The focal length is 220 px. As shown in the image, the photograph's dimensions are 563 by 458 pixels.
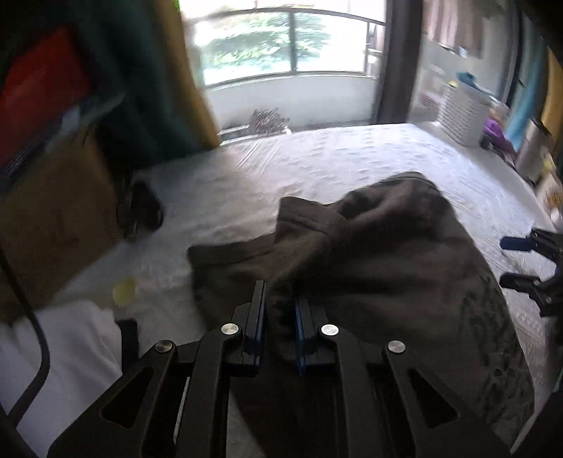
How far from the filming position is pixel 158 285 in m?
0.167

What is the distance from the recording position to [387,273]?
14.7 cm

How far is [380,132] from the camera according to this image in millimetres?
333

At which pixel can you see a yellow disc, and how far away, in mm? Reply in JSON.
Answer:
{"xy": [124, 291], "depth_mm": 160}

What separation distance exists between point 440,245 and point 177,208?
0.910 ft

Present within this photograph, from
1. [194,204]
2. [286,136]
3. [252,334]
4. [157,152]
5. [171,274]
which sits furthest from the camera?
[286,136]

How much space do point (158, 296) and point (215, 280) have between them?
0.191 feet

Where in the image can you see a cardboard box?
[53, 218]

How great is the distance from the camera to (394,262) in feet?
0.504

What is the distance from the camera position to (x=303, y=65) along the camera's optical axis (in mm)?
1442

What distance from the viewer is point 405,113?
39.9cm

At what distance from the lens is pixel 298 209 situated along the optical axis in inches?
6.11

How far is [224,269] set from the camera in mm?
164

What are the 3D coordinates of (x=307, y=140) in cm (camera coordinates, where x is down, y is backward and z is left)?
(-14.2, -30.9, -4.1)

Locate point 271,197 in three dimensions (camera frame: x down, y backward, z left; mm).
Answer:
(-38, -231, 9)

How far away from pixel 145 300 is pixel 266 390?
12.8 cm

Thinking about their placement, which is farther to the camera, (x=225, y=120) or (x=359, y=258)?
(x=225, y=120)

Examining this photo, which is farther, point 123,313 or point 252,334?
point 123,313

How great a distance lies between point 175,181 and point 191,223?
0.085 meters

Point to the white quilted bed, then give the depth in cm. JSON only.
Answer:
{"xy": [317, 159], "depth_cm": 27.7}

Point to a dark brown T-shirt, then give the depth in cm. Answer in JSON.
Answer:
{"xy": [387, 254], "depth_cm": 15.8}
